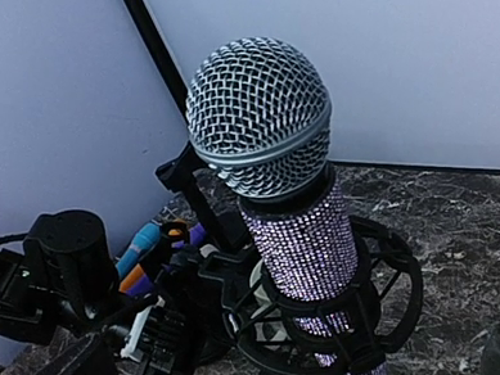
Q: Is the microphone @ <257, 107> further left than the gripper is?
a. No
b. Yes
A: b
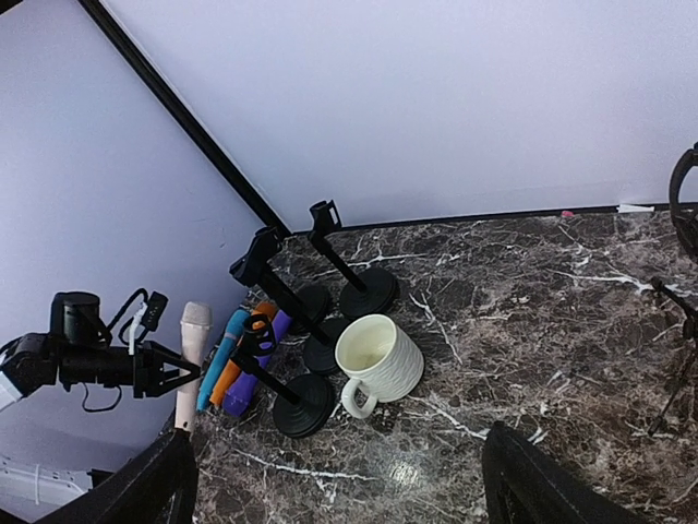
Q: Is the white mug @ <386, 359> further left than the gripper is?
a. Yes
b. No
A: b
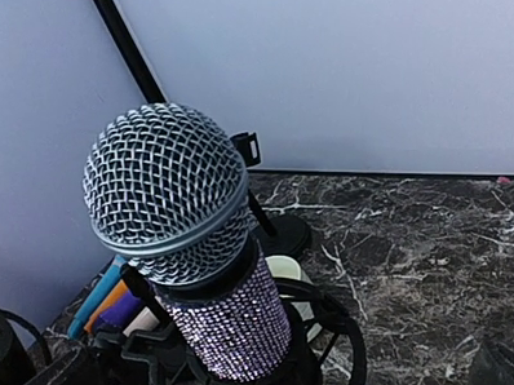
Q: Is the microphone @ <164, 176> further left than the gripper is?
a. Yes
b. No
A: a
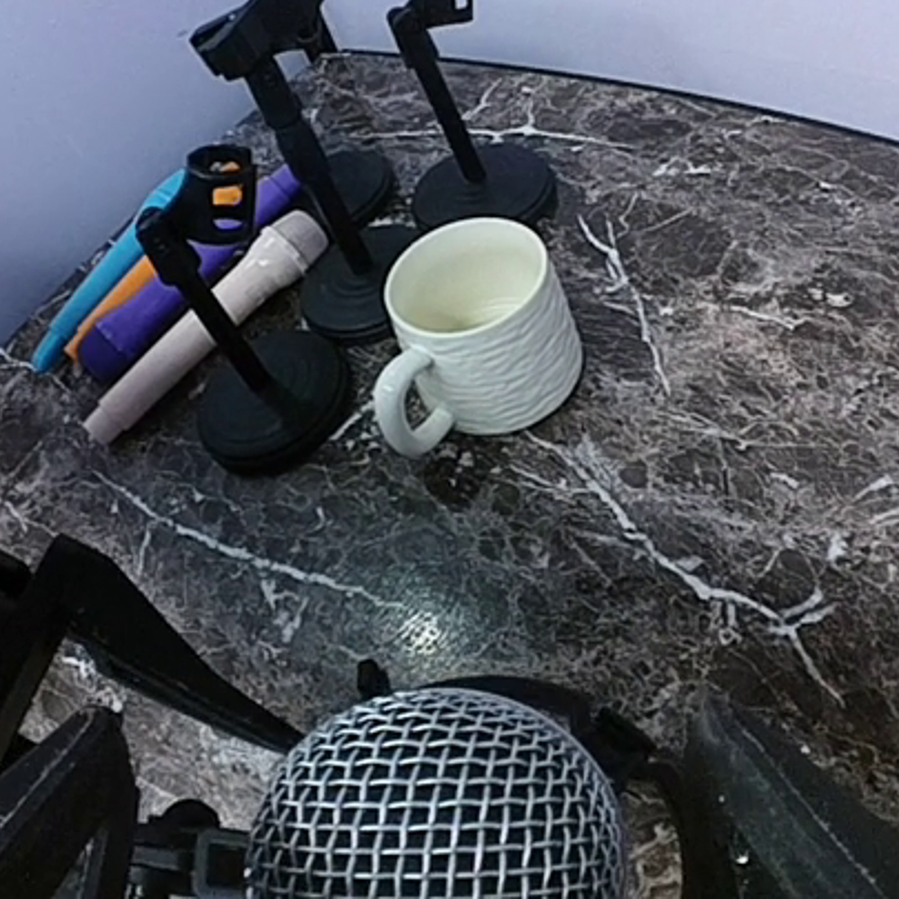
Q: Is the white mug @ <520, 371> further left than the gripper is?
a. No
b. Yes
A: a
